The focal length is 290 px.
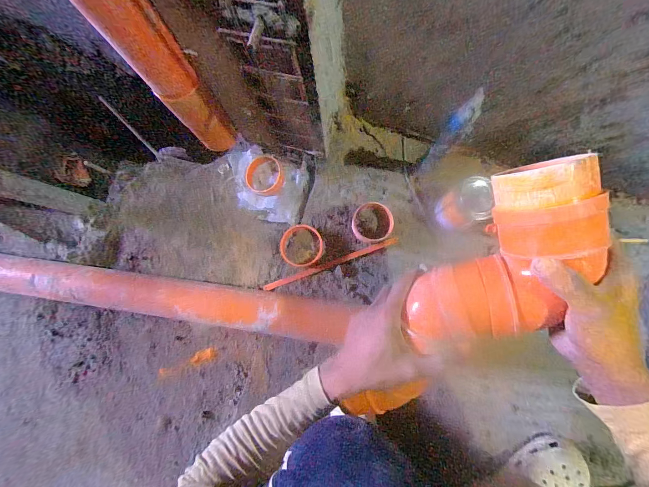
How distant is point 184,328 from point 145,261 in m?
0.186

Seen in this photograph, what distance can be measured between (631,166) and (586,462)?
524mm

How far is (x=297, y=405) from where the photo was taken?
13.07 inches

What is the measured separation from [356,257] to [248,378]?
35.0cm

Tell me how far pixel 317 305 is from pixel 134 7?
52.5cm

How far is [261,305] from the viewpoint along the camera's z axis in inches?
21.59

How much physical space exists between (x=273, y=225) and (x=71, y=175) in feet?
1.604

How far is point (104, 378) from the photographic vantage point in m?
0.669

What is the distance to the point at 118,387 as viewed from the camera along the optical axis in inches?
26.68

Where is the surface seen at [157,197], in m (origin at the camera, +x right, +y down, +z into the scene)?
(-0.415, -0.114, 0.727)

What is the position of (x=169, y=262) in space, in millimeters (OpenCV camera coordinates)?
(-359, 44, 677)

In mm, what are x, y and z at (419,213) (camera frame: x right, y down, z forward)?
(209, -66, 639)

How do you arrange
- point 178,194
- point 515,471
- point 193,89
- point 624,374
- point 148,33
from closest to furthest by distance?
point 624,374, point 148,33, point 193,89, point 515,471, point 178,194

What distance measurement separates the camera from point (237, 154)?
68.9 centimetres

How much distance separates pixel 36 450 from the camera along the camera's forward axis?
0.652m

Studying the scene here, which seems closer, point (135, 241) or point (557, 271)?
point (557, 271)

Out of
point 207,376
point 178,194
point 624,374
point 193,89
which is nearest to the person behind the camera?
point 624,374

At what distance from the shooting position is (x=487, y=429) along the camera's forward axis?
57.0cm

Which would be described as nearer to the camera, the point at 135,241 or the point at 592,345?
the point at 592,345

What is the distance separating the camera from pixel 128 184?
73.2 cm

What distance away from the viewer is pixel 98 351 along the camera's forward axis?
665mm

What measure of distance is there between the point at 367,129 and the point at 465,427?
0.645m

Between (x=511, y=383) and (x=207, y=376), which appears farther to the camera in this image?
(x=207, y=376)
